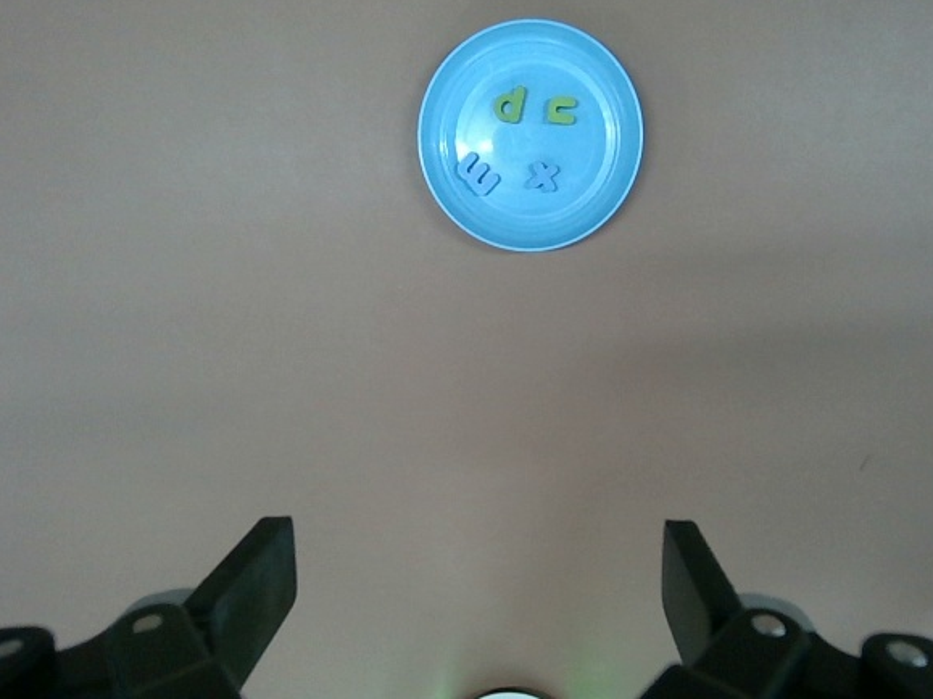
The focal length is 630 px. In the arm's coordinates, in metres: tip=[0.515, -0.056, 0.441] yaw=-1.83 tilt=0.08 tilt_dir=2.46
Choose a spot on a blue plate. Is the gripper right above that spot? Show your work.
Blue plate: pixel (537, 219)
Spot straight below the gripper: (521, 309)
Offset right in the image ≈ 0.017 m
Offset up in the image ≈ 0.085 m
Image right, in the arm's axes = (cos(yaw), sin(yaw)) = (cos(-1.83), sin(-1.83)) = (-0.256, -0.967)
Image up, in the arm's axes = (-sin(yaw), cos(yaw)) = (0.967, -0.256)
Move = offset right × image right + offset up × image up = 0.017 × (-0.256, -0.967) + 0.085 × (0.967, -0.256) = (0.078, -0.038) m
New position = tip + move = (0.515, -0.056) + (0.078, -0.038) = (0.593, -0.094) m
Distance to move = √(0.078² + (-0.038)²) = 0.087 m
Lined up (within 0.02 m)? 0.087 ≥ 0.02, so no
